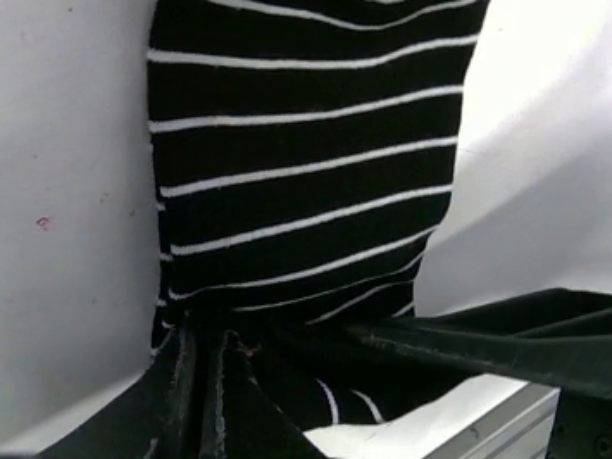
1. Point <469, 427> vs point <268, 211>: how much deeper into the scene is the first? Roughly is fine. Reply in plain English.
Point <469, 427> is farther by 125 mm.
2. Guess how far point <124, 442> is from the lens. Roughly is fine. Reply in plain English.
80 mm.
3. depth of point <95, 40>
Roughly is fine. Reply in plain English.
About 109 mm from the camera.
